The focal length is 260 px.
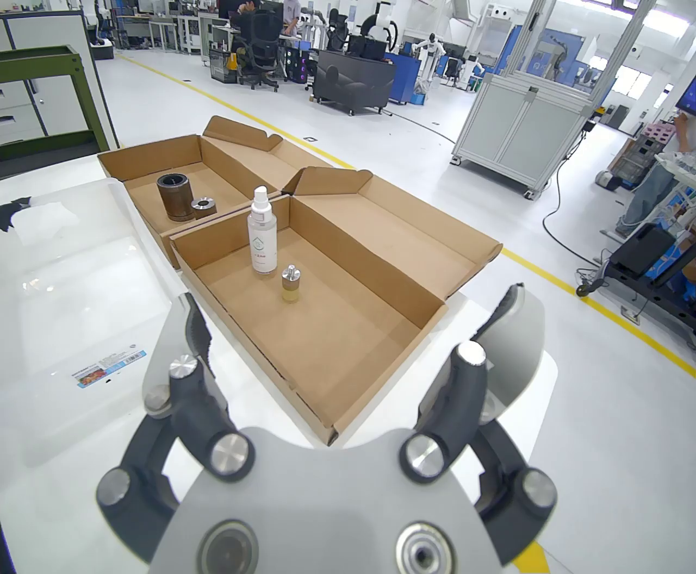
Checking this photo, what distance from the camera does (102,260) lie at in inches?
15.28

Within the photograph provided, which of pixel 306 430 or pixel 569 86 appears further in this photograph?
pixel 569 86

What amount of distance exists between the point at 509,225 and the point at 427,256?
1877mm

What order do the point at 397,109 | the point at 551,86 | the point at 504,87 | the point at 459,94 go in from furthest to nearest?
the point at 459,94 > the point at 397,109 > the point at 504,87 > the point at 551,86

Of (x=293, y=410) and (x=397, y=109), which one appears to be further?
(x=397, y=109)

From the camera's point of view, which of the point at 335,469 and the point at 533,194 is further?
the point at 533,194

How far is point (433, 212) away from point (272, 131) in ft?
8.007

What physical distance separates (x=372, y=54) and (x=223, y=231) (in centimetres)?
376.4

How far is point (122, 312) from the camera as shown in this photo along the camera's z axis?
0.337 meters

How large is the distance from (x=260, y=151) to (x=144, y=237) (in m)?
0.478

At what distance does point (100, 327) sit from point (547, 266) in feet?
6.878

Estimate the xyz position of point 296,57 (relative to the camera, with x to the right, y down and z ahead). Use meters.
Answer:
(-0.729, -3.545, 4.062)

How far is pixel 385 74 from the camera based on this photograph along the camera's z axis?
3160 millimetres

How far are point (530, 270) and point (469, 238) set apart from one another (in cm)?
138.5

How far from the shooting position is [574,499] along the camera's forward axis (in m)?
0.745

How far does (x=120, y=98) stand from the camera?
2573 millimetres

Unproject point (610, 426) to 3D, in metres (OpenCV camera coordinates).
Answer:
(1.070, 0.597, 0.928)

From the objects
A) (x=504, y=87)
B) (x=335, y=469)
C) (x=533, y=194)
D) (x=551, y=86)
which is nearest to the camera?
(x=335, y=469)

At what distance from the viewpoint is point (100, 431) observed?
0.801 feet

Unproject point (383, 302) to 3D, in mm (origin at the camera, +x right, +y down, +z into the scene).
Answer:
(66, 41, 413)

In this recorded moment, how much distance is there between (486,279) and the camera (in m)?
1.438

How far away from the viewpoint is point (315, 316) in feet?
1.228

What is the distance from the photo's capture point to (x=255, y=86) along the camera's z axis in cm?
372.8
